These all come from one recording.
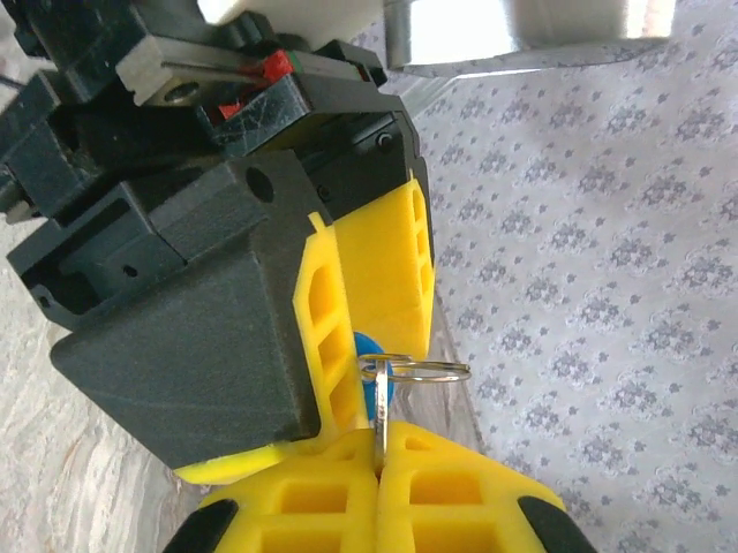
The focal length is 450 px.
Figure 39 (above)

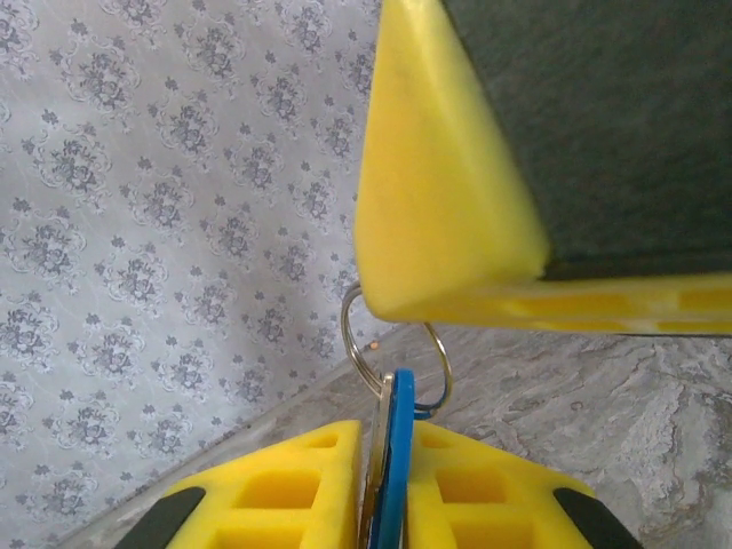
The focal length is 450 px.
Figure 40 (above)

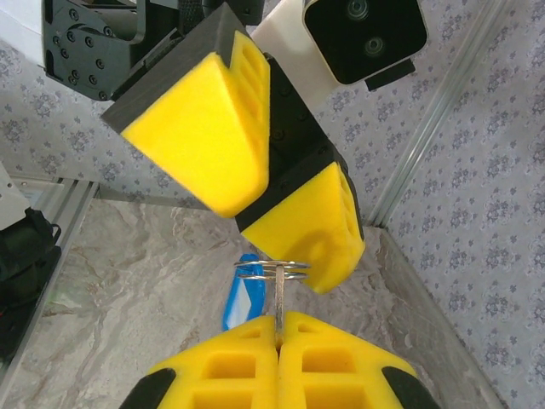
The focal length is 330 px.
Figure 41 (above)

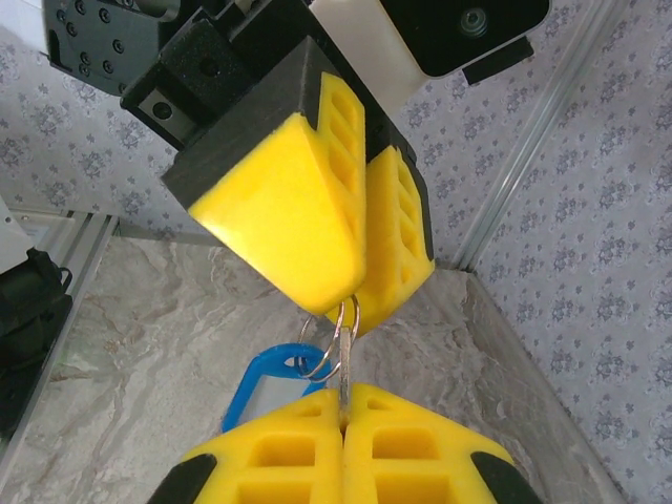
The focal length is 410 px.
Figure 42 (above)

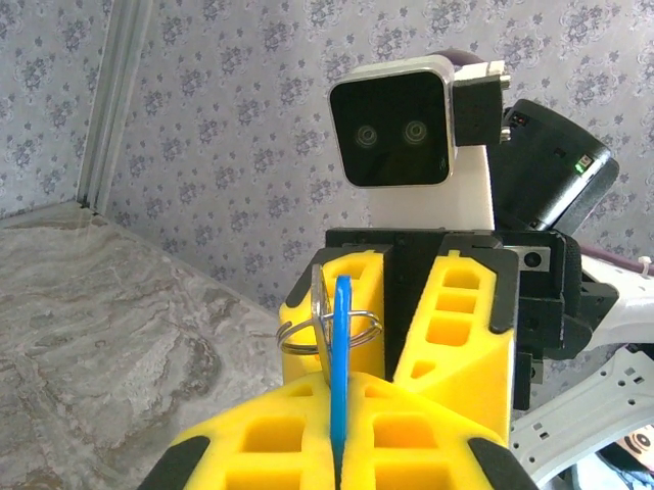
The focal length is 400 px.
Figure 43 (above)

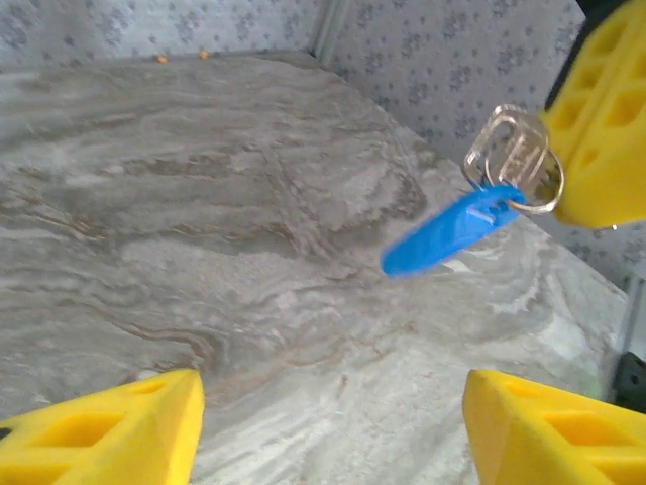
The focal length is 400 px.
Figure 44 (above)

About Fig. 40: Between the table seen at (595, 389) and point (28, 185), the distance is 61.2 centimetres.
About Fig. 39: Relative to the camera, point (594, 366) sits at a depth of 61.2 centimetres.
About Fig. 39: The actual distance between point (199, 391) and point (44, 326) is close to 35.8 centimetres.
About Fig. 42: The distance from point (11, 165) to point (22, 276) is 36.5 centimetres.
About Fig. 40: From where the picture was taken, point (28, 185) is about 42.3 centimetres away.
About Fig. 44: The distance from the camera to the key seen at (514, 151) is 10.7 centimetres.
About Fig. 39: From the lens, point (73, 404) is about 34.5 centimetres away.
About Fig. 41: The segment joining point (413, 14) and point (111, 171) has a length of 73.0 centimetres.
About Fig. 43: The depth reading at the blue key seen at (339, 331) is 6.6 centimetres.
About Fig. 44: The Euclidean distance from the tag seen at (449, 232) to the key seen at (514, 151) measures 2.9 centimetres.
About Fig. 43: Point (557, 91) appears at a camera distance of 57.9 centimetres.
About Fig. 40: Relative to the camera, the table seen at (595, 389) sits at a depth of 48.6 centimetres.
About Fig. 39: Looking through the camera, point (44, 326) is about 35.2 centimetres away.
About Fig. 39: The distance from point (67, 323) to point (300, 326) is 5.3 centimetres.
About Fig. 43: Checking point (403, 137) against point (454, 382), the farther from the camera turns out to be point (403, 137).
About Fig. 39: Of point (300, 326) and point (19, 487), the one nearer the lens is point (300, 326).
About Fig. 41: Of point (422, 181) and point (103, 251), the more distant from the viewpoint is point (422, 181).
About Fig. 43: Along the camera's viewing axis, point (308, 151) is 69.4 centimetres out.
